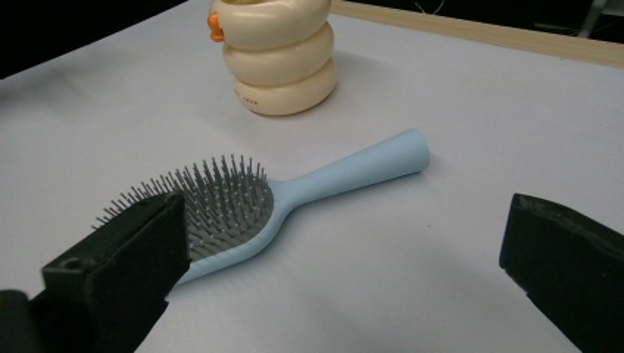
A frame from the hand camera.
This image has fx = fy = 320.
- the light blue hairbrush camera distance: 200 mm.
